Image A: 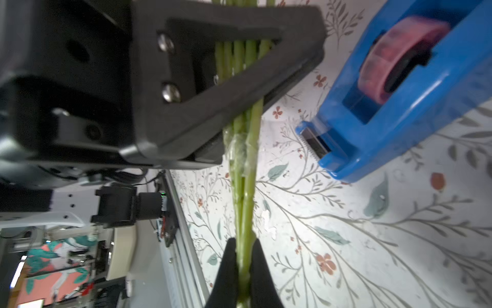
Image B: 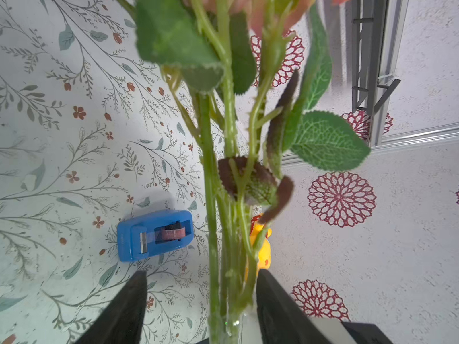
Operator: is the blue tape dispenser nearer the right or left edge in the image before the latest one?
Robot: Right.
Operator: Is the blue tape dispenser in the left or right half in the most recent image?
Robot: Left.
